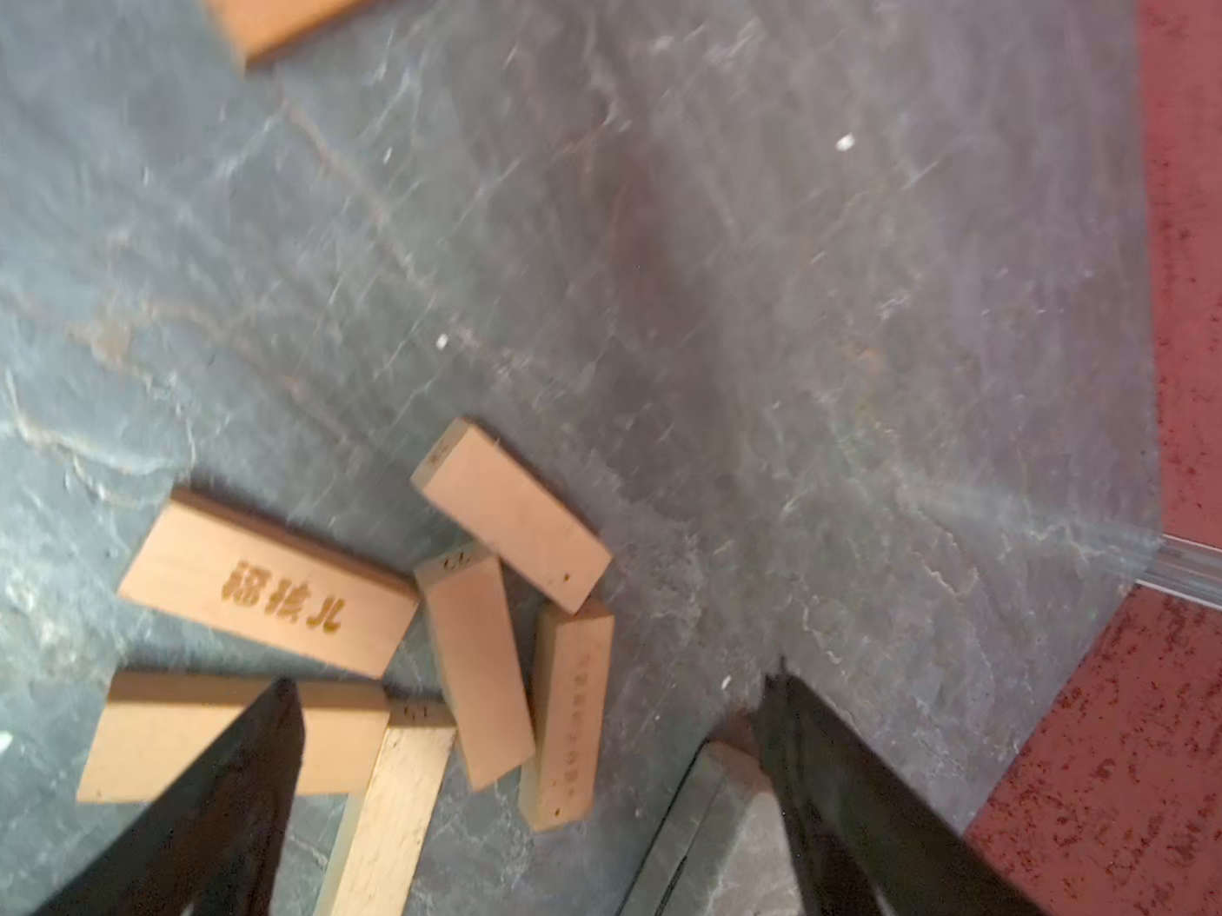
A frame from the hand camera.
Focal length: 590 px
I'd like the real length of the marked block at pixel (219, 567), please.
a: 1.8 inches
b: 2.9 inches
b
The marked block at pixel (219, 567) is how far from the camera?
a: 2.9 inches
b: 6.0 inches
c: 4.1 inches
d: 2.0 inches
b
